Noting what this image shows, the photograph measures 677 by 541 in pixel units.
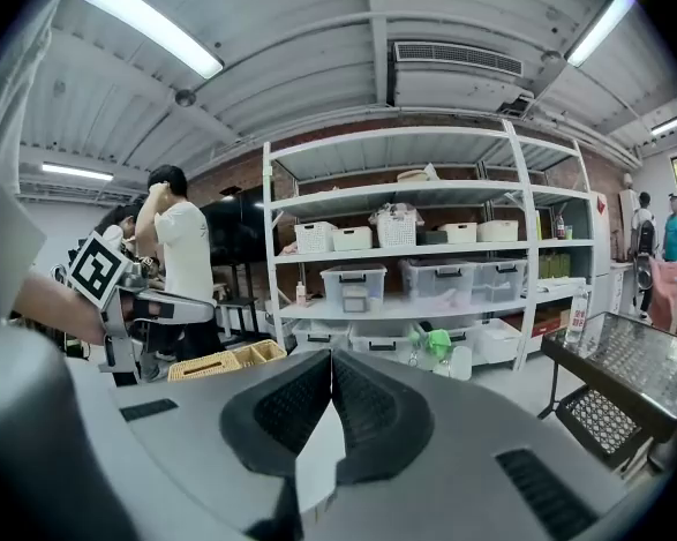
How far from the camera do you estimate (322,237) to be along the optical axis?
1160 millimetres

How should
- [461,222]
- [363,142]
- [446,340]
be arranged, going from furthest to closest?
[461,222]
[363,142]
[446,340]

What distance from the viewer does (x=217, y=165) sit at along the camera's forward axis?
6.681 ft

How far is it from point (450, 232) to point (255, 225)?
5.030 ft

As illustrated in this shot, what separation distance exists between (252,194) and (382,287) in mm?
1361

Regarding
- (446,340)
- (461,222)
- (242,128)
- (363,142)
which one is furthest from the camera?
(242,128)

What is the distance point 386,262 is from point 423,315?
71.3 cm

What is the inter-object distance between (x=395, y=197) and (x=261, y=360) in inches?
50.21

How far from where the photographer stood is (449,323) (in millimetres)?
1167

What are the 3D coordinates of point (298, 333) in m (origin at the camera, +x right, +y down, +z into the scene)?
(-0.287, 0.453, 1.183)

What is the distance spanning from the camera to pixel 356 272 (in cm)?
103.6

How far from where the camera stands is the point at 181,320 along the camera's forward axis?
0.527 feet

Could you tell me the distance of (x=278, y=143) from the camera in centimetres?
180.7

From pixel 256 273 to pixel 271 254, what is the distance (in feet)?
3.02

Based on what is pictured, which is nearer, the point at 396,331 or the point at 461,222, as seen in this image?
the point at 396,331

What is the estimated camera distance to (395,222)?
1.07m

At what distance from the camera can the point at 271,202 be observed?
3.991ft

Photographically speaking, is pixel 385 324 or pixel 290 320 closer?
pixel 385 324

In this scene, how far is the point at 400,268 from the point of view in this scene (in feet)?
4.99

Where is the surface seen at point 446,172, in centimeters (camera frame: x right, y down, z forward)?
(106.1, -95.5, 142.2)

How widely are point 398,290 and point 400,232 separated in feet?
2.37

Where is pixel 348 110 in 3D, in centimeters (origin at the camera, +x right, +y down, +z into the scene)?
(11.9, -168.9, 145.6)
